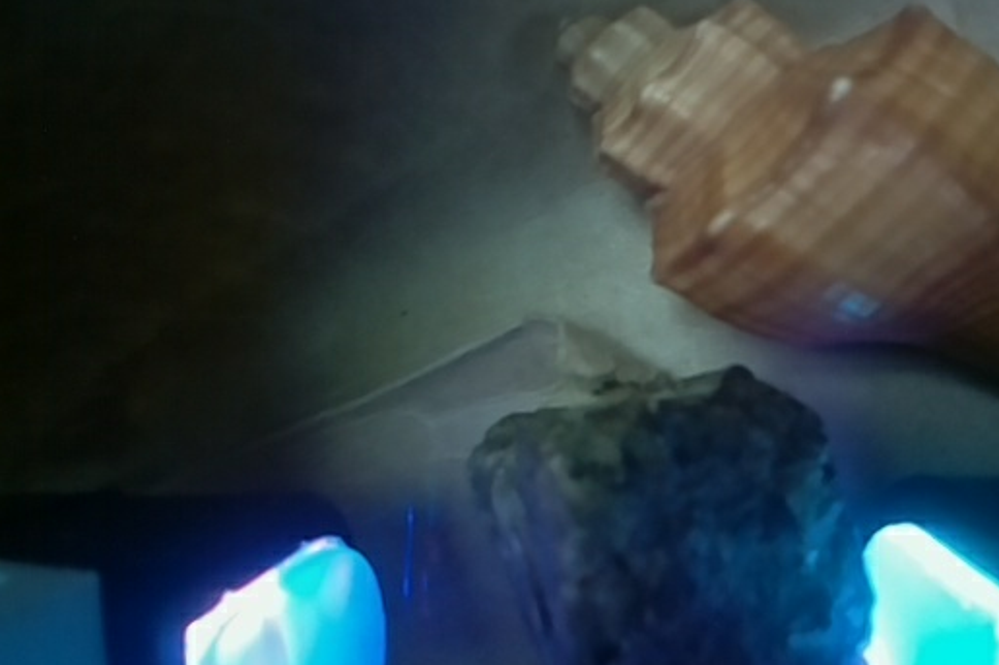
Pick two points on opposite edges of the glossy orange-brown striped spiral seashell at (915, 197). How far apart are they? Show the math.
Real size ≈ 2.6 cm
Edges: (865, 343), (969, 40)
Size in the image = sqrt((969 - 865)^2 + (343 - 40)^2) = 320 px
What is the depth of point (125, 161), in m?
0.061
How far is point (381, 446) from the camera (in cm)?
7.8
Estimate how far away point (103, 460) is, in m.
0.083
